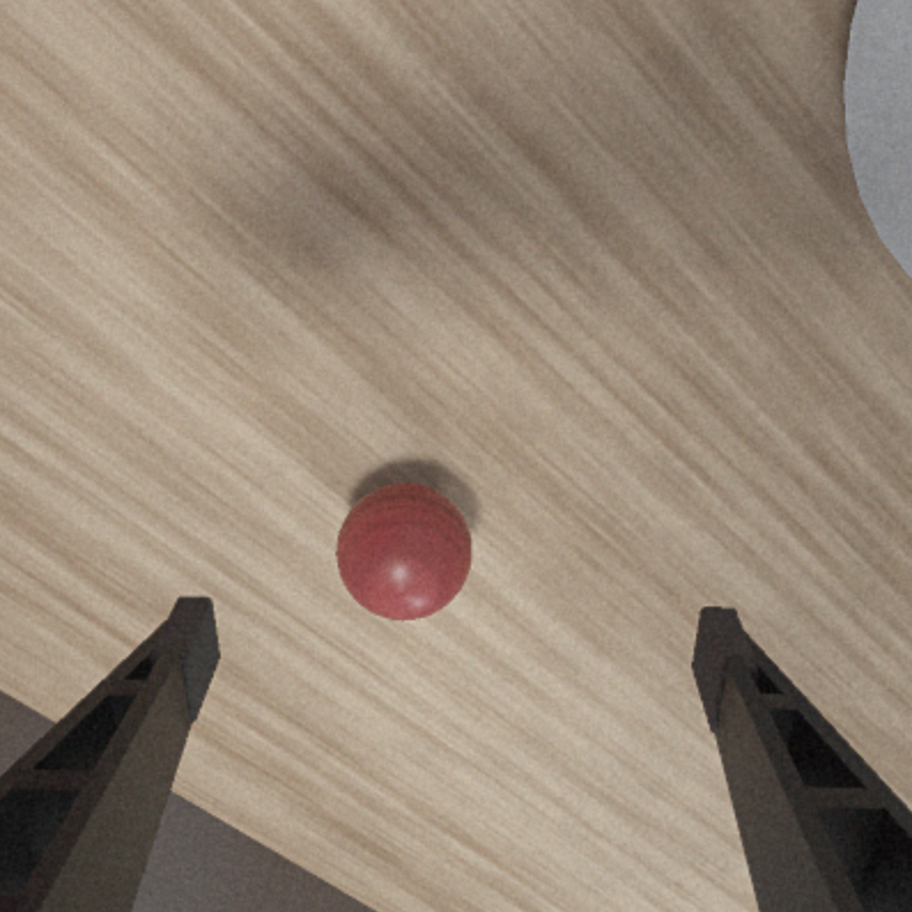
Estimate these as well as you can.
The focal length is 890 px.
To reach the point at (14, 79), how far do I go left or right, up or down, forward or back? Answer: Left: 120 mm; up: 68 mm; forward: 136 mm.
Before grasping the ball at (405, 552), does the gripper need to go left? Answer: Yes.
Does the TCP fall short of the ball at (405, 552) after 60 mm along its heading? Answer: Yes.
